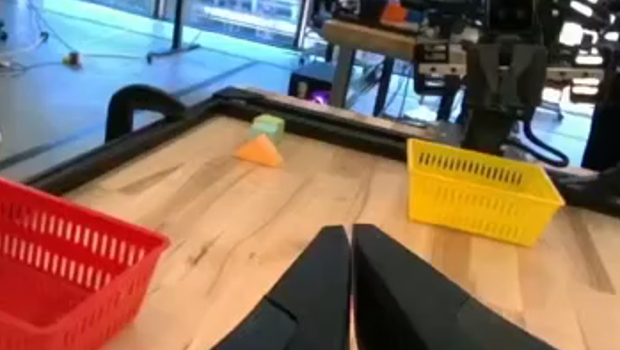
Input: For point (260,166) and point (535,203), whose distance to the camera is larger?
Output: point (260,166)
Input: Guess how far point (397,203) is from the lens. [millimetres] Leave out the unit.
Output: 629
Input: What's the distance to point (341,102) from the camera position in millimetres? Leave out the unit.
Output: 2184
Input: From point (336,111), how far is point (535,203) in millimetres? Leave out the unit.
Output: 421
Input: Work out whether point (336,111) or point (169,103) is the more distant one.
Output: point (336,111)
